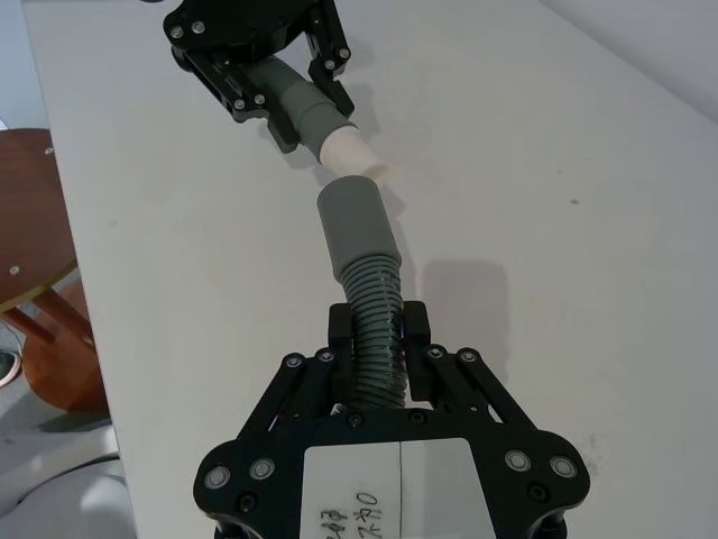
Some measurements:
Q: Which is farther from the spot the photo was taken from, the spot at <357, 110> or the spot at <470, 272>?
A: spot at <357, 110>
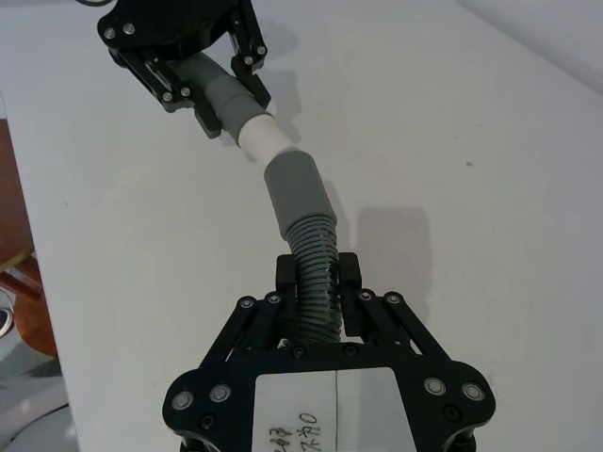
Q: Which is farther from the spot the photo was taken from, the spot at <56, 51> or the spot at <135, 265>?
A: spot at <56, 51>
